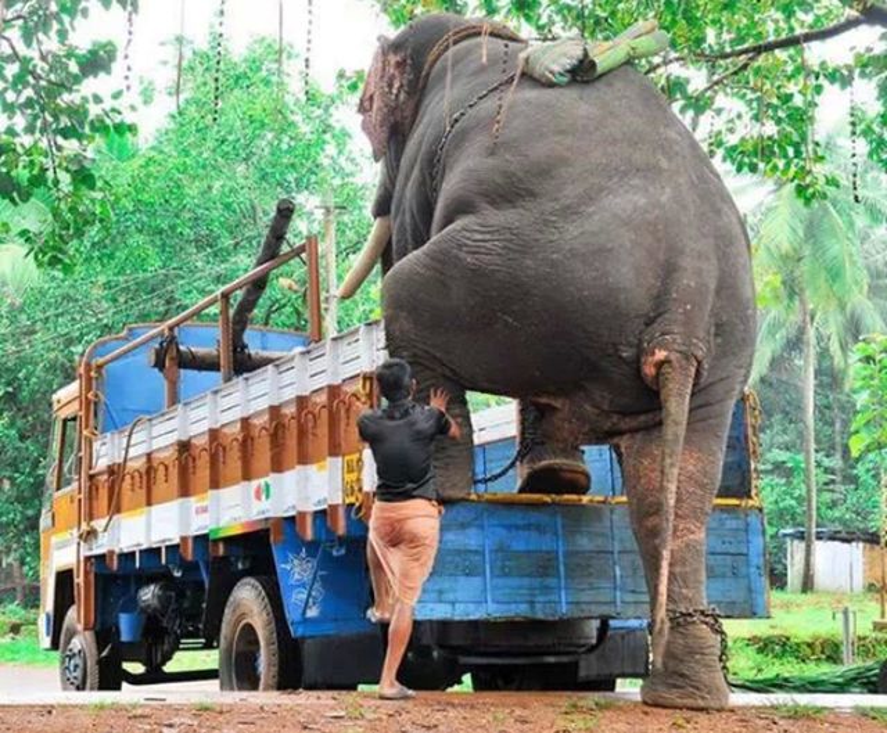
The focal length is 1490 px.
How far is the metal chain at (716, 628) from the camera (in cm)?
623.8
